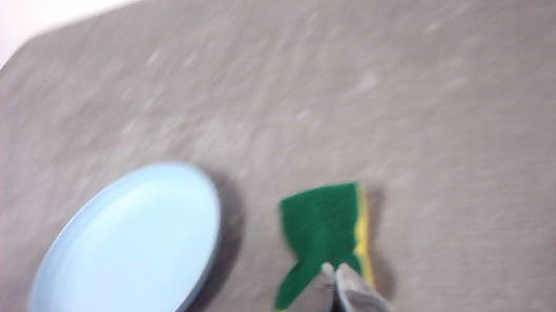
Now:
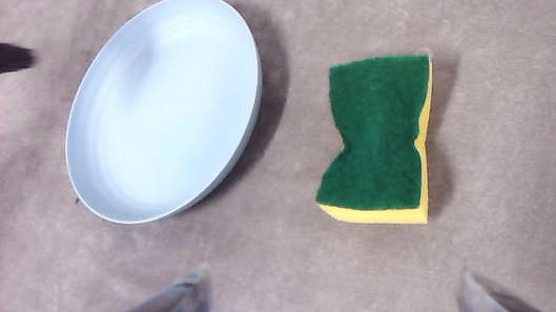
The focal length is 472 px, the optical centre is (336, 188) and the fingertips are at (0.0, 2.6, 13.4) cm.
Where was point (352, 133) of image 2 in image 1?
[302, 250]
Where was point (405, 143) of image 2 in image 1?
[347, 251]
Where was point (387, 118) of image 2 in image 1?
[330, 232]
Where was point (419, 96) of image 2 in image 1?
[355, 211]
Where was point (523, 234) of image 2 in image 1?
out of view
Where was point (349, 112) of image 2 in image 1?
[298, 233]
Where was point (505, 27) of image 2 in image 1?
[414, 162]
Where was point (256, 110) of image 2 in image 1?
[217, 247]
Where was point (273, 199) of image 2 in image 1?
out of view
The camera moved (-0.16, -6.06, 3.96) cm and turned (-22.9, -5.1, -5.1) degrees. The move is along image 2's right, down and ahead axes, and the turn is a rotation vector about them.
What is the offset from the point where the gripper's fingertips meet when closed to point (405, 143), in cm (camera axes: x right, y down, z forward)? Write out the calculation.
Match in image 1: (347, 251)
Lens distortion: small
Without the rotation = (347, 251) rotated by (22.9, 5.1, 5.1) degrees = (393, 62)
Parallax in y = 62 - 143 = -81 px
Pixels from centre = 62 - 188 = -126 px
Depth = (focal length × move down - pixels from centre × move ahead) / parallax = (472 × (-6.06) - (-126) × 3.96) / (-81) = (-2860.32 - (-498.96)) / (-81) = -2361.36 / (-81) = 29.2 cm
Right of the camera = (x - centre x) × depth / focal length = (405 - 336) × 29.2 / 472 = 4.3 cm
Down from the camera = (y - centre y) × depth / focal length = (143 - 188) × 29.2 / 472 = -2.8 cm
From the fingertips = (right, down, depth) - fingertips = (4.3, -2.8, 29.2) - (0.0, 2.6, 13.4) = (4.3, -5.4, 15.8) cm
If I closed now, would that point be between the fingertips? no
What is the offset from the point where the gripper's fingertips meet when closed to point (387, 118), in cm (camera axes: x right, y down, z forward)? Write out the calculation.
Match in image 1: (330, 232)
Lens distortion: small
Without the rotation = (330, 232) rotated by (22.9, 5.1, 5.1) degrees = (378, 40)
Parallax in y = 40 - 118 = -78 px
Pixels from centre = 40 - 188 = -148 px
Depth = (focal length × move down - pixels from centre × move ahead) / parallax = (472 × (-6.06) - (-148) × 3.96) / (-78) = (-2860.32 - (-586.08)) / (-78) = -2274.24 / (-78) = 29.2 cm
Right of the camera = (x - centre x) × depth / focal length = (387 - 336) × 29.2 / 472 = 3.2 cm
Down from the camera = (y - centre y) × depth / focal length = (118 - 188) × 29.2 / 472 = -4.3 cm
From the fingertips = (right, down, depth) - fingertips = (3.2, -4.3, 29.2) - (0.0, 2.6, 13.4) = (3.2, -6.9, 15.8) cm
If I closed now, would that point be between the fingertips? no
